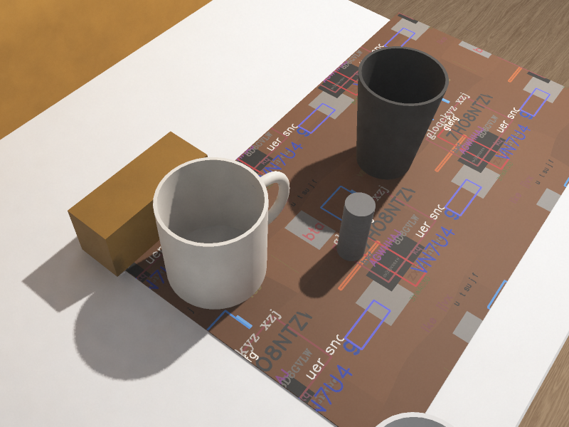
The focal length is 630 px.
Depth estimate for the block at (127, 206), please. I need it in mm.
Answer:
Around 546 mm.
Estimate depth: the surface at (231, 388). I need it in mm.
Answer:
About 512 mm.
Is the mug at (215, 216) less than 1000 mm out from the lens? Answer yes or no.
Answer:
yes
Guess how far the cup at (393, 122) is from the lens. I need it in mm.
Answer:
About 576 mm from the camera.
